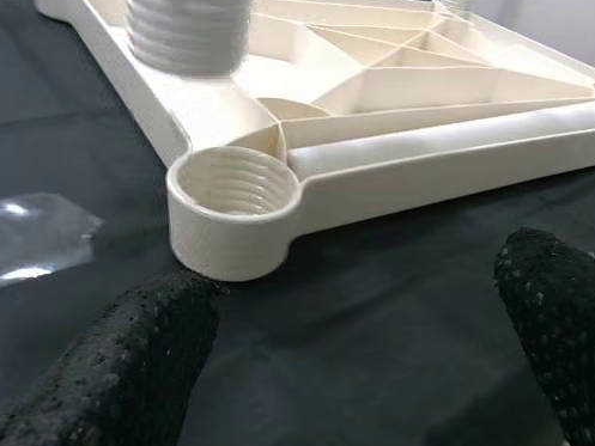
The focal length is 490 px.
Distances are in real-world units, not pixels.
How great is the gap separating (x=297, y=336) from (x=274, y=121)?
0.369ft

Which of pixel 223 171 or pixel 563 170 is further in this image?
pixel 563 170

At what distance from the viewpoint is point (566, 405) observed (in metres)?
0.070

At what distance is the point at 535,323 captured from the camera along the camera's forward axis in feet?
0.267

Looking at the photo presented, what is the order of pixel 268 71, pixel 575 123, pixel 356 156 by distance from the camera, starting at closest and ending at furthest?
pixel 356 156 → pixel 575 123 → pixel 268 71

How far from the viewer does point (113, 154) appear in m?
0.273

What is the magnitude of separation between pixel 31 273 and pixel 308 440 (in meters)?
0.127

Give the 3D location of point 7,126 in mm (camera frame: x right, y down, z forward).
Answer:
(-157, -52, 277)

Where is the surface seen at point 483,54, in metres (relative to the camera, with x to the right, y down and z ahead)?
(0.224, -0.203, 0.579)

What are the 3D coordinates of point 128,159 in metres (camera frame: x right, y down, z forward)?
(-0.091, -0.034, 0.271)

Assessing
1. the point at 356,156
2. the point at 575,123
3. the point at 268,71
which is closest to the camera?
the point at 356,156

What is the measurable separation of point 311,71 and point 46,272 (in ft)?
0.902

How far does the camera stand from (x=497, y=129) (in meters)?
0.297

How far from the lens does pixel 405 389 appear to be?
180 millimetres

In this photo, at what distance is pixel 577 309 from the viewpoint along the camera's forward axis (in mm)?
72

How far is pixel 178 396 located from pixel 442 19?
2.021ft

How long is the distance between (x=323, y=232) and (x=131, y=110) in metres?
0.151

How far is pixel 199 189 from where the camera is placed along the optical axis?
0.214 m

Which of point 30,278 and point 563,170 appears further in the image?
point 563,170

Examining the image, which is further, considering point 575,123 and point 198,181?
point 575,123

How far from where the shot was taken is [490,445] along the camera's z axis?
0.575 ft

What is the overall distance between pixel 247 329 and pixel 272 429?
43 millimetres

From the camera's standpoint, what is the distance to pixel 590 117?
1.135ft
